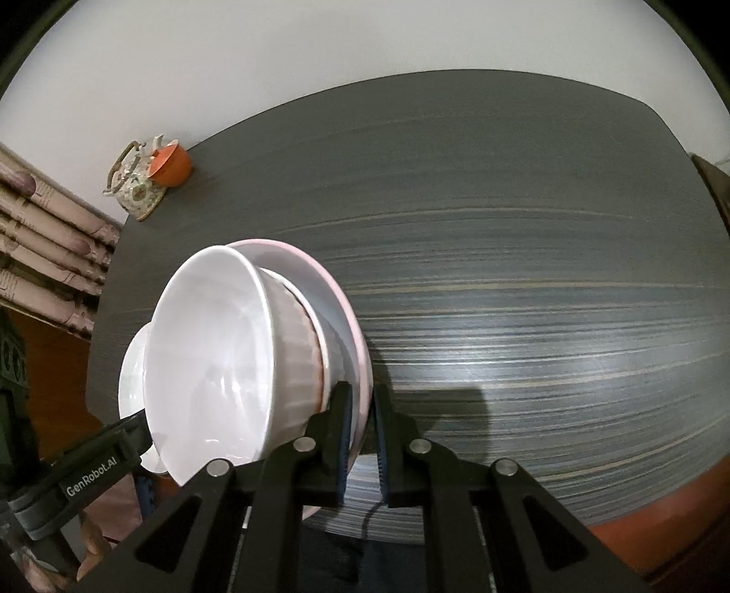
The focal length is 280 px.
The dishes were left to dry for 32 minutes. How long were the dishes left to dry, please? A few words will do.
For 32 minutes
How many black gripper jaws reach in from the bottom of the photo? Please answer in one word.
Two
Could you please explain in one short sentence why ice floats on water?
Ice floats because it is less dense than liquid water.
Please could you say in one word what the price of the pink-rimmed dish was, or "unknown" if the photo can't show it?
Unknown
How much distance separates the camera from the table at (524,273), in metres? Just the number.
0.194
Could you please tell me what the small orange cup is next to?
The small orange cup is next to a patterned teapot.
